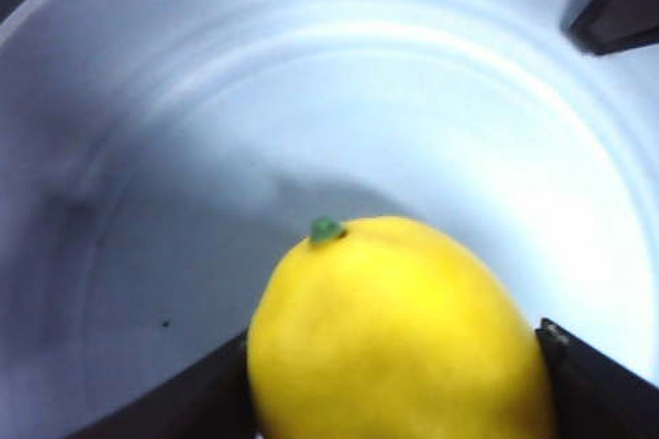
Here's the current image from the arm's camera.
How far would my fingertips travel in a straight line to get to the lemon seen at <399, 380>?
3.0 cm.
